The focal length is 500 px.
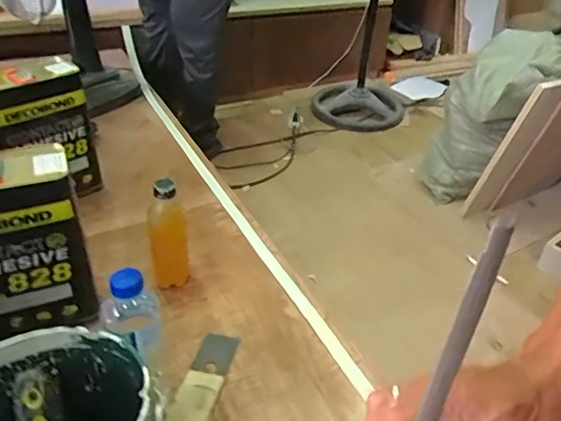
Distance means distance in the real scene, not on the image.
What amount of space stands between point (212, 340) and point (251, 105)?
5.115ft

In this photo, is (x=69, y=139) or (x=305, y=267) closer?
(x=69, y=139)

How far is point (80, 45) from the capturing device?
1240mm

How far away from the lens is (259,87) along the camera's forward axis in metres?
2.217

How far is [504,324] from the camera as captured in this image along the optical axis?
49.30 inches

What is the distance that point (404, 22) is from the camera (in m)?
2.638

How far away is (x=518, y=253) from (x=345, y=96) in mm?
1087

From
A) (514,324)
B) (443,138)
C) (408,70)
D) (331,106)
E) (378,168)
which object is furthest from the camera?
(408,70)

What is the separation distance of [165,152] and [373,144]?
109.1cm

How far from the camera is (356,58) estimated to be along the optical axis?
7.494 ft

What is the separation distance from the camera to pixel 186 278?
0.821 meters

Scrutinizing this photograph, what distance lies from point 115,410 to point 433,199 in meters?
1.382

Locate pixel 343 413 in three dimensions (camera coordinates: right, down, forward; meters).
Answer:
(0.082, 0.261, 0.648)

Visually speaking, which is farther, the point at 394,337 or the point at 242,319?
the point at 394,337

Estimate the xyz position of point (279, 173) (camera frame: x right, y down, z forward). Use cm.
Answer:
(-0.2, -12.9, 175.8)

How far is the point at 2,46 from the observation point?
1.468 m

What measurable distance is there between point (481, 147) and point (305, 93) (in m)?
0.925

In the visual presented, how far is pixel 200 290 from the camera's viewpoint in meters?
0.815

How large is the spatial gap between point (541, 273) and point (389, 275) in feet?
1.385

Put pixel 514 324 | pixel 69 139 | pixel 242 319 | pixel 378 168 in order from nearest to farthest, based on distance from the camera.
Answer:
pixel 242 319 → pixel 69 139 → pixel 514 324 → pixel 378 168

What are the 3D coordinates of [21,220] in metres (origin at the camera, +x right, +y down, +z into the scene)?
(-0.298, 0.011, 0.604)

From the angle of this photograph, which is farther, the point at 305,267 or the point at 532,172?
the point at 532,172

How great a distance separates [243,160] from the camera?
1.786 meters
